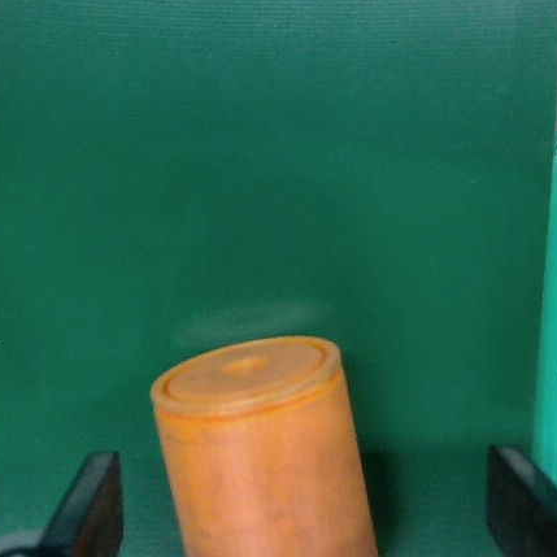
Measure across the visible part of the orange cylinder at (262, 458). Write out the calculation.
True span ~ 4.5 cm
Edges: (169, 476), (356, 441)
Span in pixels = sqrt((356 - 169)**2 + (476 - 441)**2) = 190 px
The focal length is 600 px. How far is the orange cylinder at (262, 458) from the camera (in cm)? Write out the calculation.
Depth = focal length * true span / span in pixels = 600 * 4.5 / 190 = 14.2 cm
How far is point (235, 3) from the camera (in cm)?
15.5
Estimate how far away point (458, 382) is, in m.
0.16
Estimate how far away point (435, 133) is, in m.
0.15
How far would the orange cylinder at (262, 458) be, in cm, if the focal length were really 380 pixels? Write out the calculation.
Depth = focal length * true span / span in pixels = 380 * 4.5 / 190 = 9.0 cm
